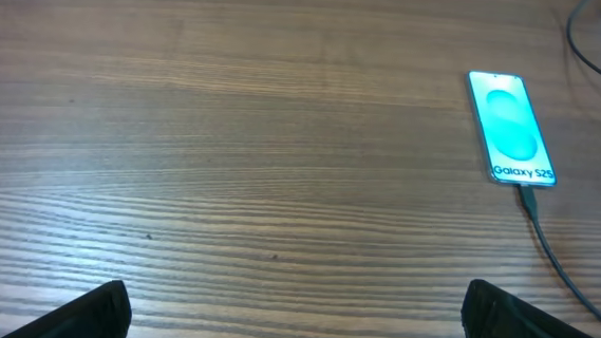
sensor-to-surface at [487, 105] distance - 0.389 m
farther from lens, the surface at [55, 111] or the surface at [576, 161] - the surface at [576, 161]
measured depth of the surface at [135, 54] - 0.364 m
the surface at [288, 20] z distance from camera - 0.418 m
camera-to-surface at [597, 182] distance - 0.363 m
the surface at [483, 145] depth (from camera) - 0.366 m
